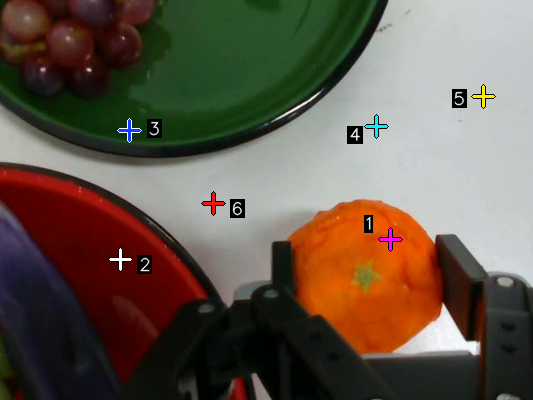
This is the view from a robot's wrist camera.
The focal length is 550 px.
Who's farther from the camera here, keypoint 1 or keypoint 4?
keypoint 4
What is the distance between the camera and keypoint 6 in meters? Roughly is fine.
0.27 metres
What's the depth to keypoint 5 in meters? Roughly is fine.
0.28 metres
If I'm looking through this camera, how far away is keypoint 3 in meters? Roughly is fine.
0.26 metres
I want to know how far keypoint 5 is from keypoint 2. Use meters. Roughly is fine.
0.19 metres
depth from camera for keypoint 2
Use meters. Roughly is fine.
0.25 metres
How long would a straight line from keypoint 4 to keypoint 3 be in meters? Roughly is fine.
0.12 metres
